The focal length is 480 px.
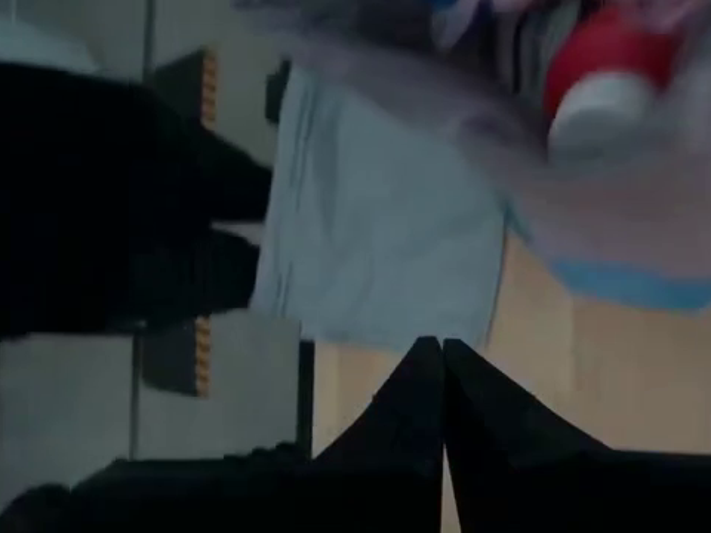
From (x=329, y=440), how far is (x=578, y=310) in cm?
26.9

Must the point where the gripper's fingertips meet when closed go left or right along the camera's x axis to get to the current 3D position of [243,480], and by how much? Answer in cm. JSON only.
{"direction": "left", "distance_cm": 2.7}

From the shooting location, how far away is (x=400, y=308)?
0.425 m

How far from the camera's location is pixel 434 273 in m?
0.403

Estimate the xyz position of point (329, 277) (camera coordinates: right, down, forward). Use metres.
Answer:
(-0.024, 0.011, 0.457)

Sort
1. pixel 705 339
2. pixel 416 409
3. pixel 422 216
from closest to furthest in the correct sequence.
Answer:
pixel 416 409, pixel 705 339, pixel 422 216

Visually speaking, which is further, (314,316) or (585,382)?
(314,316)

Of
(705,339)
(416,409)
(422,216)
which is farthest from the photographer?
(422,216)

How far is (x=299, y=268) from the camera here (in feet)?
1.530

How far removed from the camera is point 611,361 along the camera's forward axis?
0.318m

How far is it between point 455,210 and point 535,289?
0.292 feet

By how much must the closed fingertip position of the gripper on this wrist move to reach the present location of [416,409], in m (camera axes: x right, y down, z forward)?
(-0.011, 0.001, -0.041)

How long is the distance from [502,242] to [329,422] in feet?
0.804

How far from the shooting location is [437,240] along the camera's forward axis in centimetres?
39.7

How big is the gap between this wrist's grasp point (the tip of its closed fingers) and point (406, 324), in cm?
31.6

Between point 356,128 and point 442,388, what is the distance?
37.9cm

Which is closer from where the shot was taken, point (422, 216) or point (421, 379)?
point (421, 379)

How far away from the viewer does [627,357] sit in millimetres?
312

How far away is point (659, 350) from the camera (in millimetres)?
300

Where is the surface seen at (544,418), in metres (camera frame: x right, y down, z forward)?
(0.026, 0.021, 0.063)

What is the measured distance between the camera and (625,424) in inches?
12.13

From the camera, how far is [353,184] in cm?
42.8

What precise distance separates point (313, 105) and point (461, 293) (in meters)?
0.218

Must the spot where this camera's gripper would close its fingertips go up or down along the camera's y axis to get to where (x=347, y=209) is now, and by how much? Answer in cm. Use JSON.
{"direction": "up", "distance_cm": 7.0}

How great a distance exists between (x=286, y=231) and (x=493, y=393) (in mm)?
405

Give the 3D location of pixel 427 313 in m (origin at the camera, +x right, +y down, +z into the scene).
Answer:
(0.063, 0.040, 0.409)

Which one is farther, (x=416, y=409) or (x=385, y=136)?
(x=385, y=136)
